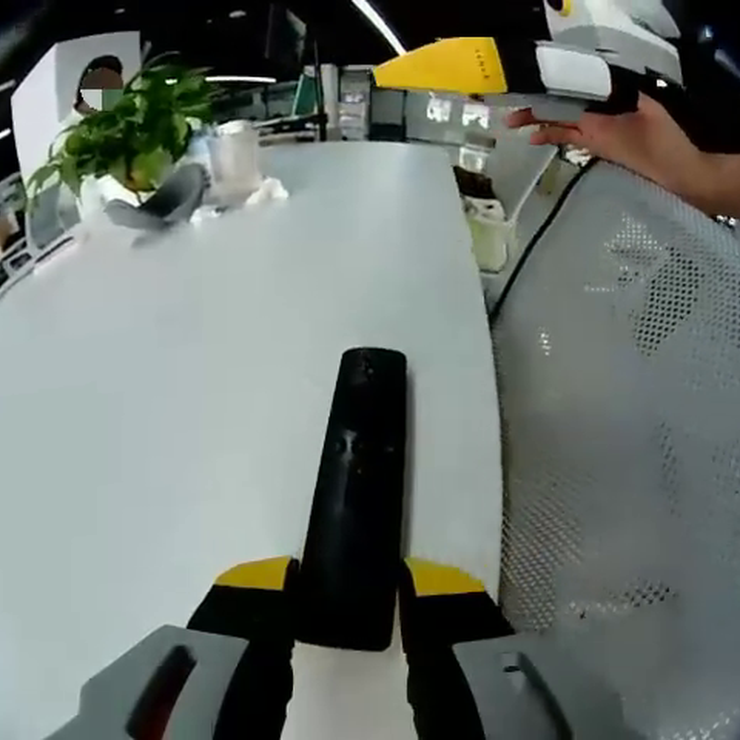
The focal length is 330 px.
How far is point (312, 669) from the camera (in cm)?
9.4
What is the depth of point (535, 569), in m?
0.12
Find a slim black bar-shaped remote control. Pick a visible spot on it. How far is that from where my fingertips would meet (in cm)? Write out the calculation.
Where the fingertips would meet: at (347, 521), depth ≈ 12.4 cm
Slim black bar-shaped remote control: at (352, 558), depth ≈ 10.9 cm
Forward = object depth − fingertip depth = 10.9 − 12.4 = -1.5 cm
Right of the fingertips ≈ 0.2 cm
Down from the fingertips ≈ 0.9 cm
Total distance = √(forward² + right² + down²) = √((-1.5)² + 0.2² + 0.9²) = 1.8 cm
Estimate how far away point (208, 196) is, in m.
0.43
